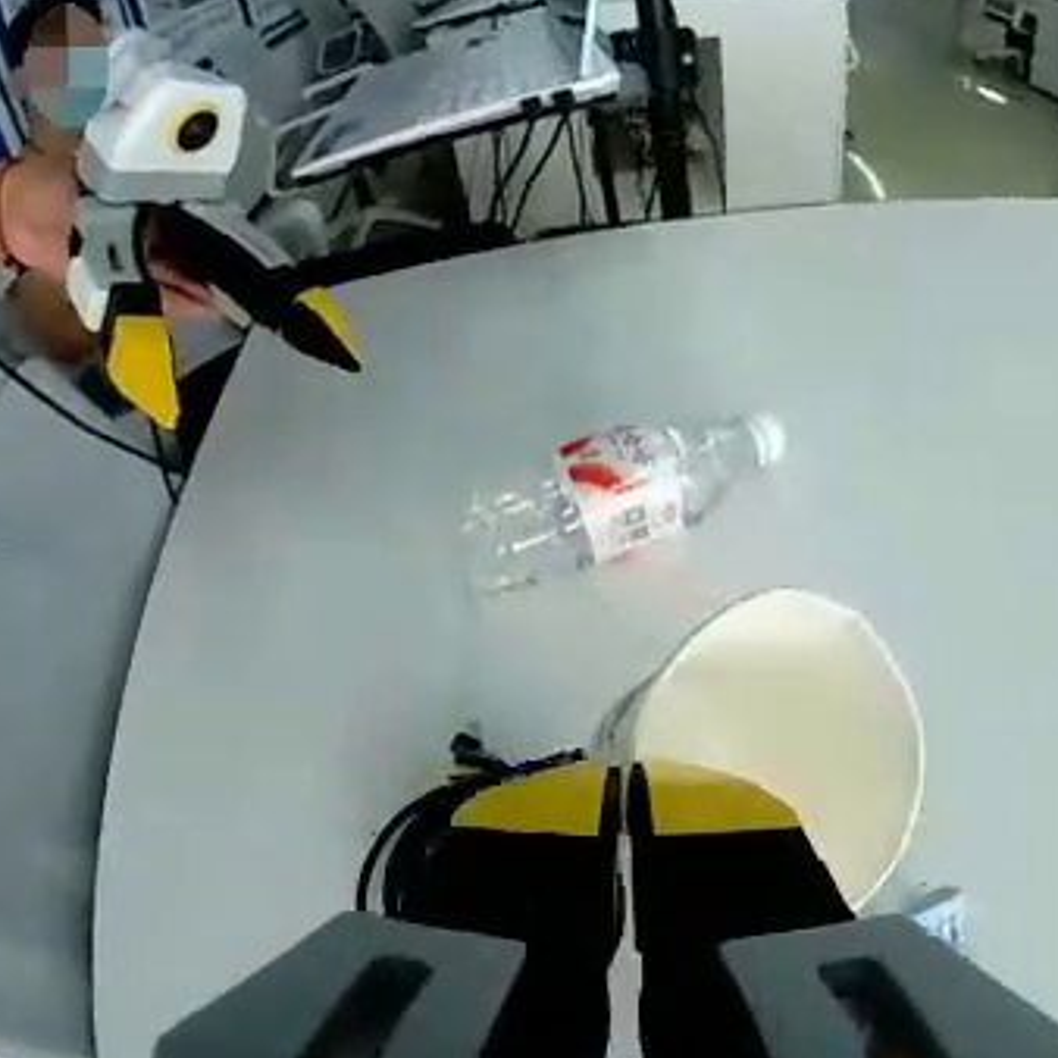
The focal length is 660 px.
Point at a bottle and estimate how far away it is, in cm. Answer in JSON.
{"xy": [627, 486], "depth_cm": 30.3}
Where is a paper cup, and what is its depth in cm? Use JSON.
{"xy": [780, 696], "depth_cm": 13.4}
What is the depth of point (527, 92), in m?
0.433
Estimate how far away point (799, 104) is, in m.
1.712
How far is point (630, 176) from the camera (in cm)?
222.2
